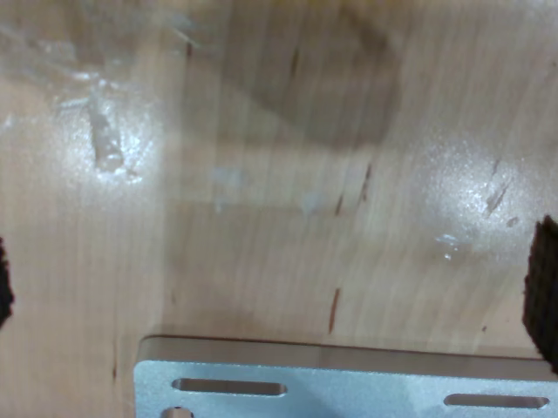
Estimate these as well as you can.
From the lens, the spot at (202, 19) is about 0.09 m away.
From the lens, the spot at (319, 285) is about 0.12 m away.
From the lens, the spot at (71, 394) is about 0.14 m away.
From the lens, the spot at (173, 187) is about 0.11 m away.
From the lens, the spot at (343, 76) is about 0.09 m away.
